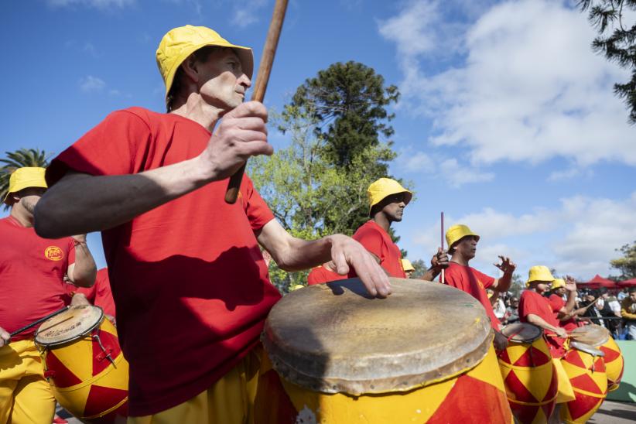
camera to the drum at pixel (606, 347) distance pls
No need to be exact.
Approx. 440 cm
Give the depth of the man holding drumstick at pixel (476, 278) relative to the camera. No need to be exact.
Approx. 389 cm
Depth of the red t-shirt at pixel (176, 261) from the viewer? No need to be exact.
Approx. 155 cm
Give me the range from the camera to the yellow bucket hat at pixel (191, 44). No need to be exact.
Approx. 176 cm
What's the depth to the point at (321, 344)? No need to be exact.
Approx. 147 cm
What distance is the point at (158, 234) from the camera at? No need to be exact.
Approx. 155 cm
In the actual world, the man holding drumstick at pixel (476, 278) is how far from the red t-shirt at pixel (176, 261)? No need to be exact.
Approx. 275 cm
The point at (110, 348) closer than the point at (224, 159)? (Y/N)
N
